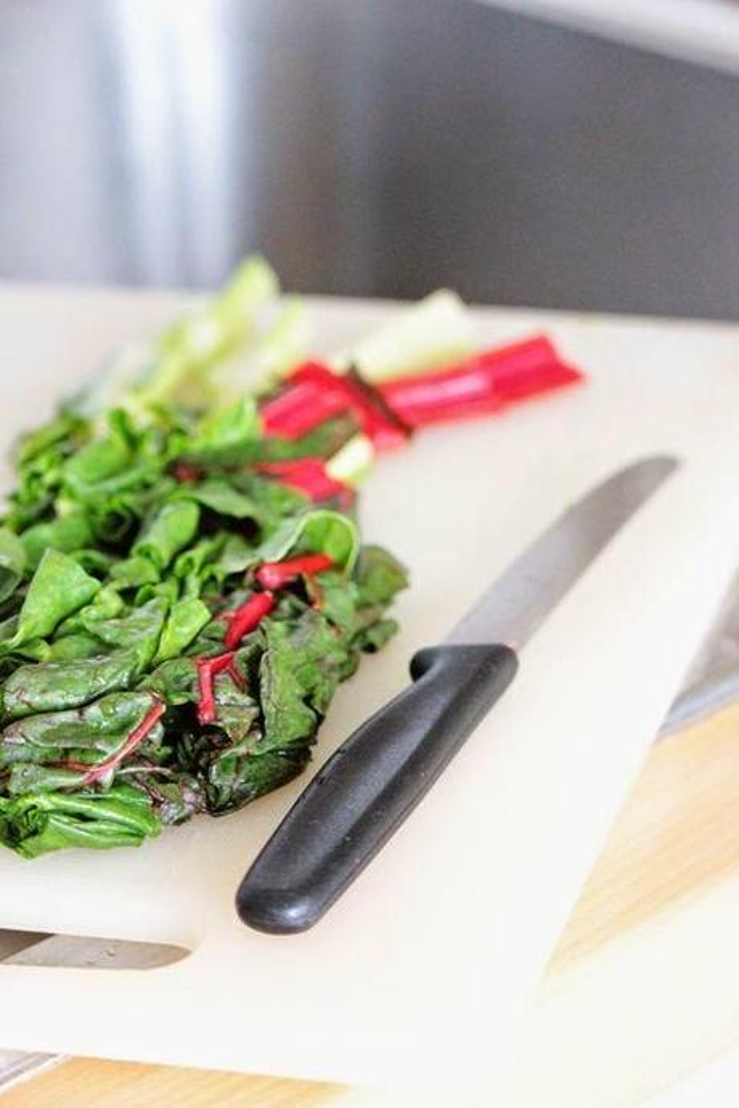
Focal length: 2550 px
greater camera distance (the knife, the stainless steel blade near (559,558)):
stainless steel blade
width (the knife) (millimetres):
21
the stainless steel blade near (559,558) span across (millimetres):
17
